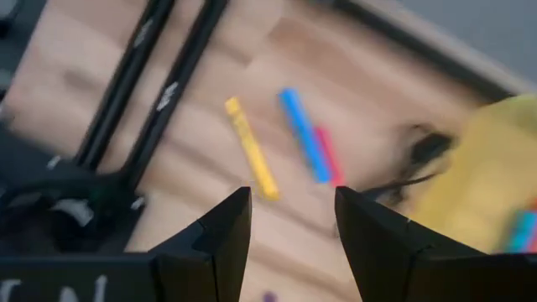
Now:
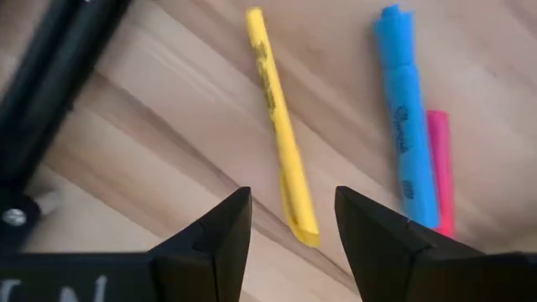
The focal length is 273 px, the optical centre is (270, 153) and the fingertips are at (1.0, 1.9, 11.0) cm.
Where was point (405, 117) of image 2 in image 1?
[302, 130]
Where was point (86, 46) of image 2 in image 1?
[161, 126]
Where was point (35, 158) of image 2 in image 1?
[140, 177]
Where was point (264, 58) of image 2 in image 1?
[235, 119]
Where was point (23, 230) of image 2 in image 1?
[136, 216]
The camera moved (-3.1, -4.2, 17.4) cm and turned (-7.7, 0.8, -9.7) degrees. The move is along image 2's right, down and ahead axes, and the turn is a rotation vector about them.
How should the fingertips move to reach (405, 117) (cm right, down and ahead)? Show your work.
Match in image 1: (302, 130)
Lens distortion: small
Without the rotation = (302, 130) rotated by (7.7, -0.8, 9.7) degrees = (305, 98)
Parallax in x = 305 - 405 = -100 px
Pixels from centre = 305 - 270 = 35 px
Depth = (focal length × move right - pixels from centre × move ahead) / parallax = (273 × (-3.1) - 35 × 17.4) / (-100) = (-846.3 - 609) / (-100) = -1455.3 / (-100) = 14.6 cm
Right of the camera = (x - centre x) × depth / focal length = (405 - 270) × 14.6 / 273 = 7.2 cm
Down from the camera = (y - centre y) × depth / focal length = (117 - 153) × 14.6 / 273 = -1.9 cm
Offset = (right, down, depth) - fingertips = (7.2, -1.9, 14.6) - (1.0, 1.9, 11.0) = (6.2, -3.8, 3.6) cm
Between the fingers? no
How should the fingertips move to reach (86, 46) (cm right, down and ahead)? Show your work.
Match in image 1: (161, 126)
Lens distortion: small
Without the rotation = (161, 126) rotated by (7.7, -0.8, 9.7) degrees = (163, 69)
Parallax in x = 163 - 86 = 77 px
Pixels from centre = 163 - 270 = -107 px
Depth = (focal length × move right - pixels from centre × move ahead) / parallax = (273 × (-3.1) - (-107) × 17.4) / 77 = (-846.3 - (-1861.8)) / 77 = 1015.5 / 77 = 13.2 cm
Right of the camera ≈ -9.1 cm
Down from the camera ≈ -5.2 cm
Offset = (right, down, depth) - fingertips = (-9.1, -5.2, 13.2) - (1.0, 1.9, 11.0) = (-10.1, -7.1, 2.2) cm
Between the fingers? no
